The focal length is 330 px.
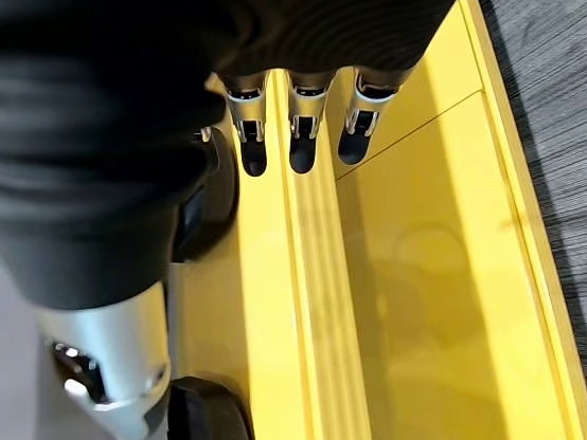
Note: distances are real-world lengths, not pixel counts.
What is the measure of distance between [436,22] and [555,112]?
1.872 feet

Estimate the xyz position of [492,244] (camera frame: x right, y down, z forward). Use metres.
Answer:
(0.234, 0.030, 0.406)

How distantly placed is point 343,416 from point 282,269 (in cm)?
10.1

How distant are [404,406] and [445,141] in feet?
1.275

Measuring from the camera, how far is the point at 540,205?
1.725 ft

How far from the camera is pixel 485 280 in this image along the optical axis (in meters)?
0.412

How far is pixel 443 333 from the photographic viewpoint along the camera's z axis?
453mm

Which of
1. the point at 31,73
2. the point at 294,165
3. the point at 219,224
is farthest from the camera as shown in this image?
the point at 219,224

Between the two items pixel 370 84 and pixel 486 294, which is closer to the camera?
pixel 370 84

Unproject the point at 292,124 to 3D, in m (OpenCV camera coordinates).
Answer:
(0.000, -0.042, 0.147)

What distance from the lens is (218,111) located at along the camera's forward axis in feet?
0.211

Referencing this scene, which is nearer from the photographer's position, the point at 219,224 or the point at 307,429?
the point at 307,429

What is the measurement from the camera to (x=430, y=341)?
1.536ft

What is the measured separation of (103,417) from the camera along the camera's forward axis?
0.234 ft

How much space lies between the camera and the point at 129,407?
7.0 cm

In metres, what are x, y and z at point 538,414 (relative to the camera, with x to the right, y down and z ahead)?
(0.266, 0.211, 0.369)

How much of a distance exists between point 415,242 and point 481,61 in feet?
0.794

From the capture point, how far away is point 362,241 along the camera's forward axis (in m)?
0.574

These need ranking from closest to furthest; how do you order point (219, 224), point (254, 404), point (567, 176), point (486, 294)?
point (254, 404)
point (219, 224)
point (486, 294)
point (567, 176)

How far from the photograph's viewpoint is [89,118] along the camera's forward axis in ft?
0.150

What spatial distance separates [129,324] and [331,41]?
0.240ft

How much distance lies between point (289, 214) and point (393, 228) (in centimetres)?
32.0

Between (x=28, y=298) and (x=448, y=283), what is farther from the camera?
(x=448, y=283)
